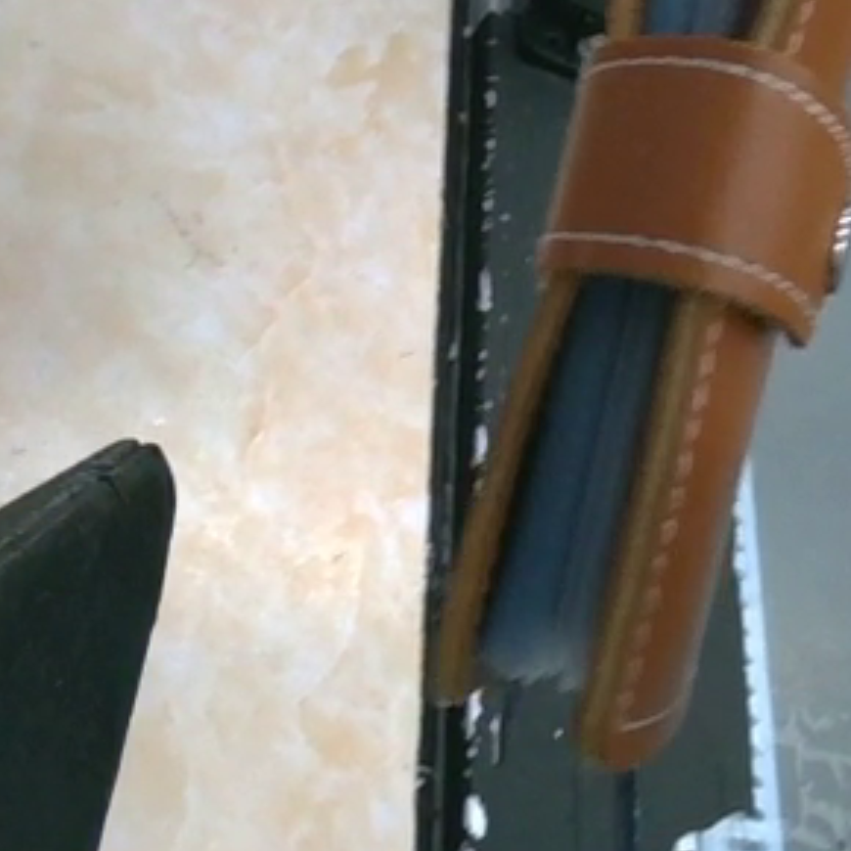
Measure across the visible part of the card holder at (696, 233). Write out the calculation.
Physical span ~ 2.8 cm
Edges: (564, 156), (848, 228)
Span in pixels = sqrt((848 - 564)**2 + (228 - 156)**2) = 293 px
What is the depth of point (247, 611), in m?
0.376
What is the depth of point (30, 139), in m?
0.403
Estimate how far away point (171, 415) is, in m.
0.390
